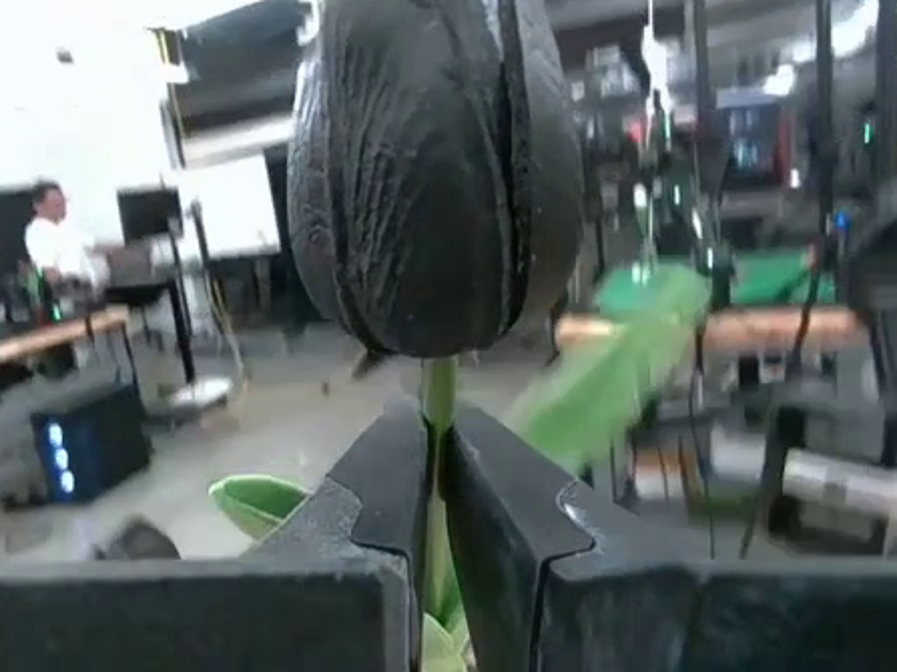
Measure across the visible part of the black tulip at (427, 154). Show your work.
Actual size ≈ 3.7 cm
Endpoints: (289, 154), (580, 154)
Apparent size = 580 − 289 = 291 px
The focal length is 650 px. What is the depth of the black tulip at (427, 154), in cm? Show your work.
Distance from the camera = focal length × actual size ÷ apparent size = 650 × 3.7 ÷ 291 = 8.3 cm
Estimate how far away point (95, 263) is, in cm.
374.3
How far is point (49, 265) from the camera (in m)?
3.584
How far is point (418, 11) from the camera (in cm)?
7.6
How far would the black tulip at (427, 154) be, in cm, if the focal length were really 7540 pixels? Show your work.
Distance from the camera = focal length × actual size ÷ apparent size = 7540 × 3.7 ÷ 291 = 95.9 cm
